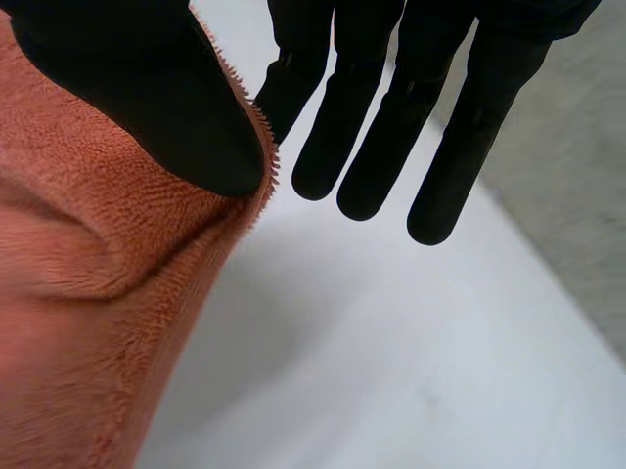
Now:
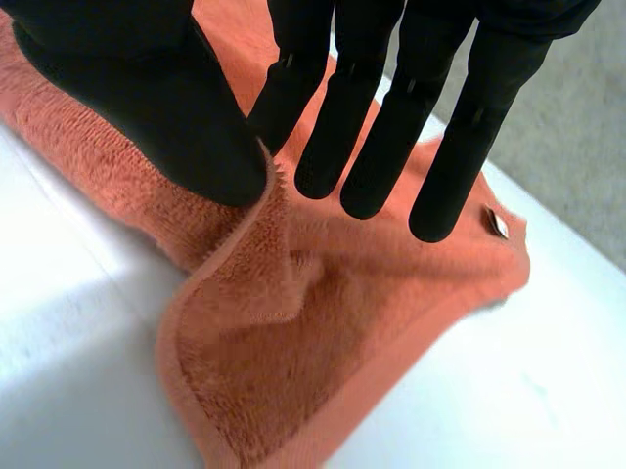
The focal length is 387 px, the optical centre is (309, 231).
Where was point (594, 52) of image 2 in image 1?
[593, 115]
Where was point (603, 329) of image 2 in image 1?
[520, 363]
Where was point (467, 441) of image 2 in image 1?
[357, 429]
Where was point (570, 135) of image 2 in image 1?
[558, 184]
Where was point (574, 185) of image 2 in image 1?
[553, 228]
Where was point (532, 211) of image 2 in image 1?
[507, 246]
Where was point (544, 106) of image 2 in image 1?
[541, 154]
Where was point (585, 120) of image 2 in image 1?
[573, 174]
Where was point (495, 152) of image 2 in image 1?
[492, 184]
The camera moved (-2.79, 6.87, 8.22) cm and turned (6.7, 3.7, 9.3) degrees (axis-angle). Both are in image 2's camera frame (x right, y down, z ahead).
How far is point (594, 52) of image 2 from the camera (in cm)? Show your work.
In image 1: (593, 115)
Lens distortion: small
Without the rotation = (593, 115) rotated by (-6.7, -3.7, -9.3) degrees = (531, 128)
Disparity in y = 128 − 52 = 76 px
Pixels from centre = 128 − 231 = -103 px
Depth = (focal length × move down − pixels from centre × move ahead) / disparity = (387 × 6.87 − (-103) × 8.22) / 76 = (2658.69 − (-846.66)) / 76 = 3505.35 / 76 = 46.1 cm
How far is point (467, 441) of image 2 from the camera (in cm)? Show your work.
In image 1: (357, 429)
Lens distortion: small
Without the rotation = (357, 429) rotated by (-6.7, -3.7, -9.3) degrees = (371, 478)
Disparity in x = 371 − 467 = -96 px
Pixels from centre = 371 − 309 = 62 px
Depth = (focal length × move right − pixels from centre × move ahead) / disparity = (387 × (-2.79) − 62 × 8.22) / (-96) = (-1079.73 − 509.64) / (-96) = -1589.37 / (-96) = 16.6 cm
